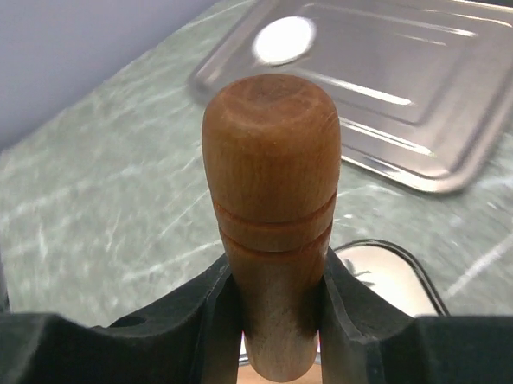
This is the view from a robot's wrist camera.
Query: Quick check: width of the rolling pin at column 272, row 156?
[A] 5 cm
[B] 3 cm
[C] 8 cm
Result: B
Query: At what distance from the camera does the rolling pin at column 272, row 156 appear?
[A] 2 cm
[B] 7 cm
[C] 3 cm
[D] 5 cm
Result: B
